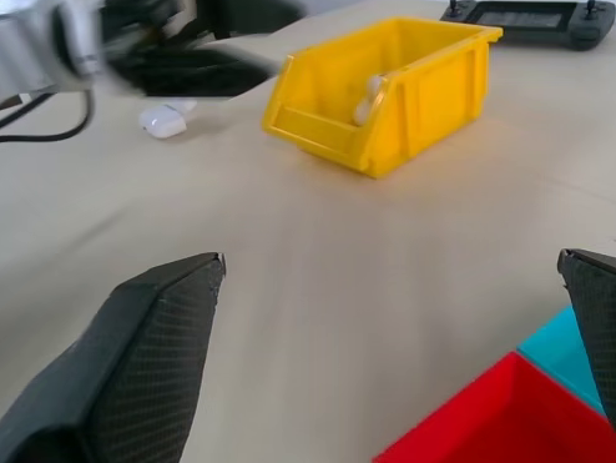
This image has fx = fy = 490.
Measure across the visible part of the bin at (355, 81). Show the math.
Actual size ≈ 17.4 cm
Edges: (286, 63), (479, 113)
Size in pixels = √((479 − 286)² + (113 − 63)²) = 199 px
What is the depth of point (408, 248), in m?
0.32
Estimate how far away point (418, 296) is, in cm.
27.9
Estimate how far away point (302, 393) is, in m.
0.23
